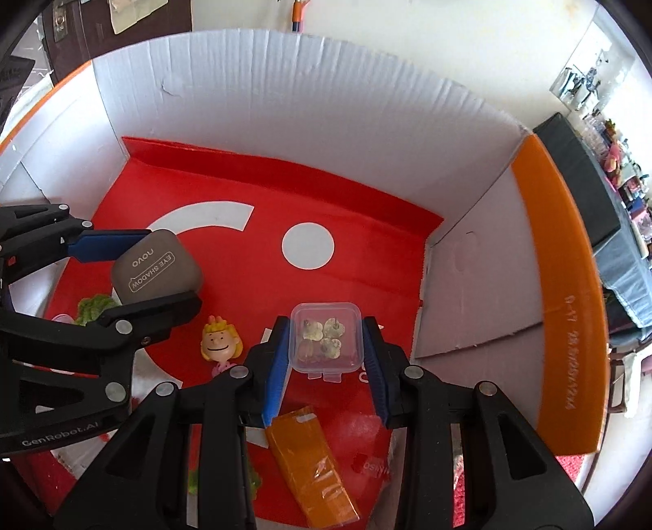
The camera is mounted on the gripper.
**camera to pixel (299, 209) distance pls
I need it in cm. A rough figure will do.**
~14 cm

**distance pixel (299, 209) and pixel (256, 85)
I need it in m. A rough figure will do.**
~0.07 m

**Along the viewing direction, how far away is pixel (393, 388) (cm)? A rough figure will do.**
~7 cm

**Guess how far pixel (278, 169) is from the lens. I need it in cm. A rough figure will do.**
~13 cm

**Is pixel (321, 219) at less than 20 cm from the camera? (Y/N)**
Y

